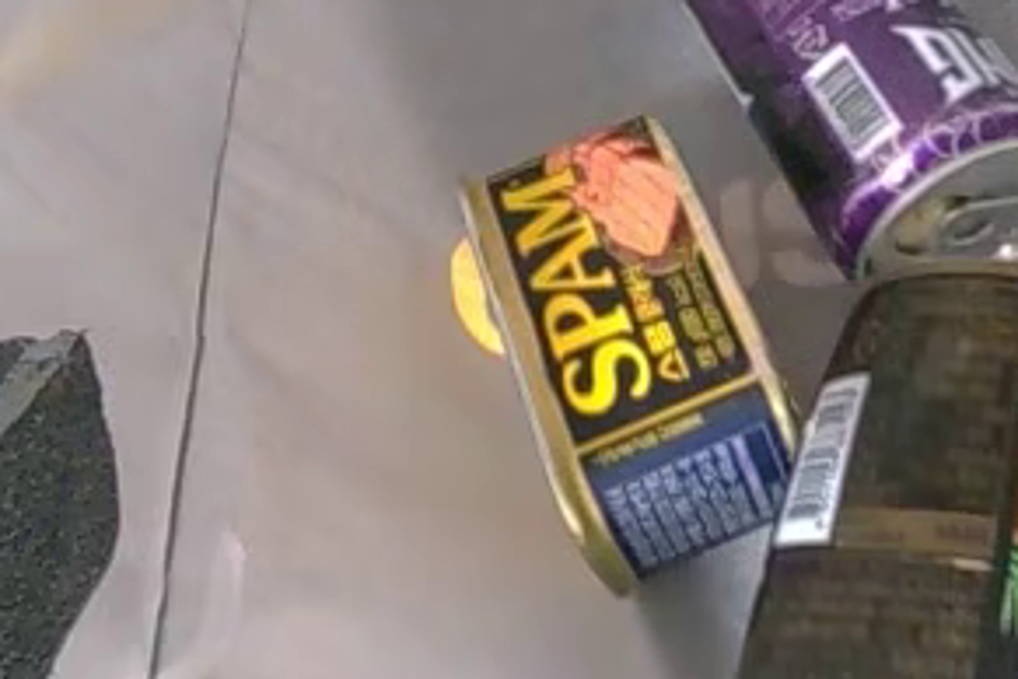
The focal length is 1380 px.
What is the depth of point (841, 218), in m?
0.288
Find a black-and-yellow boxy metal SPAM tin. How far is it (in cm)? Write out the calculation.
Pixel: (620, 348)
Endpoints: (552, 151), (711, 547)
Size in the image = √((711 - 552)² + (547 - 151)²) = 427 px
True size ≈ 9.5 cm
Depth = focal length × true size / size in the image = 1380 × 9.5 / 427 = 30.7 cm
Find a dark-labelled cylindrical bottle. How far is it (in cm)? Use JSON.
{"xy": [900, 663], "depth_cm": 22.2}
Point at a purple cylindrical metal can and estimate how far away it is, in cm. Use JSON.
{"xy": [837, 19], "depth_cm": 30.1}
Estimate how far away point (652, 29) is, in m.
0.383
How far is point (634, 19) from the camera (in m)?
0.386
